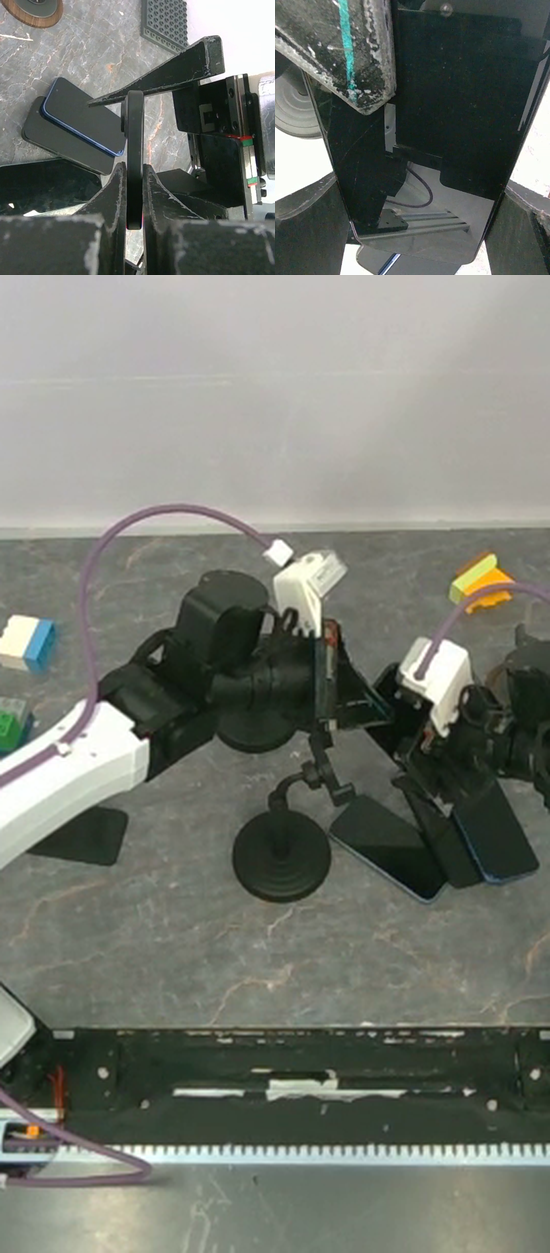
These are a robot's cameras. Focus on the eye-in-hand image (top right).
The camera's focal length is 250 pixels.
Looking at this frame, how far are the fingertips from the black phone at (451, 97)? 8 centimetres.
